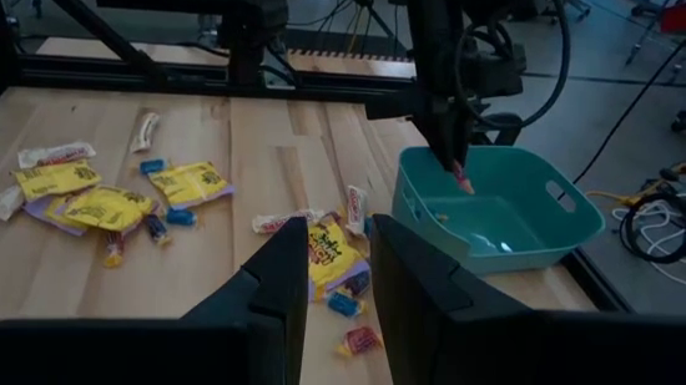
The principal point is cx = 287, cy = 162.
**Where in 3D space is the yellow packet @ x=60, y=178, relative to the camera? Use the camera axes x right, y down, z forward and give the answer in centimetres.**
-25.7, 1.8, 45.0

